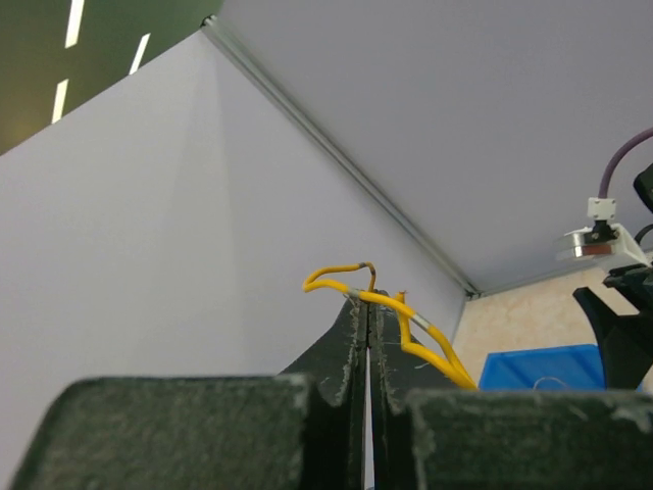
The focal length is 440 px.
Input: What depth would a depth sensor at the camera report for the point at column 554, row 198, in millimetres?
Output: 903
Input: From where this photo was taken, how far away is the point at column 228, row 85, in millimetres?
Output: 1010
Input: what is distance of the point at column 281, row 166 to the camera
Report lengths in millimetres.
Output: 1020
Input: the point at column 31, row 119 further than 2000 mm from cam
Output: Yes.
